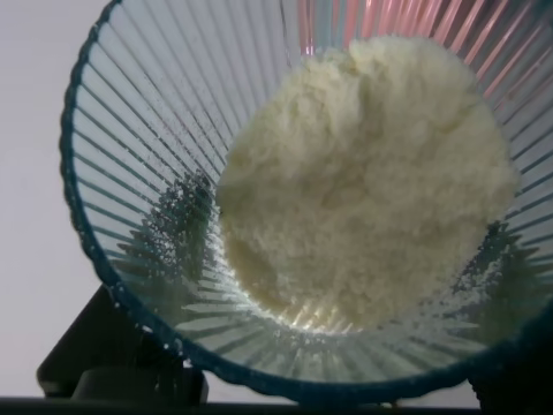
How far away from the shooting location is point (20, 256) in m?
0.349

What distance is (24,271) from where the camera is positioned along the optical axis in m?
0.352

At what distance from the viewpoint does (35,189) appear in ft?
1.079

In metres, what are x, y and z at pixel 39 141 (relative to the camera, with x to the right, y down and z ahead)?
(-0.201, -0.056, 0.318)

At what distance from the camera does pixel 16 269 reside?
1.158 feet

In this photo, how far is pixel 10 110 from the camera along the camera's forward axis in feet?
1.040

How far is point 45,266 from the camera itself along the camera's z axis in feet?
1.137

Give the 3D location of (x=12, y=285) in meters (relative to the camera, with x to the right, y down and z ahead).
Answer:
(-0.253, 0.074, 0.358)

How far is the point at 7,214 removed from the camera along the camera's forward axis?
1.115ft

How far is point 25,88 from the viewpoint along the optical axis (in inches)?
12.22

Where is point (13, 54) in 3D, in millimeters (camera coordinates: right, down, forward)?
(-216, -126, 307)

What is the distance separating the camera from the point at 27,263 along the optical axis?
0.349 metres

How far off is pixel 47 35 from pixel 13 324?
0.273 meters
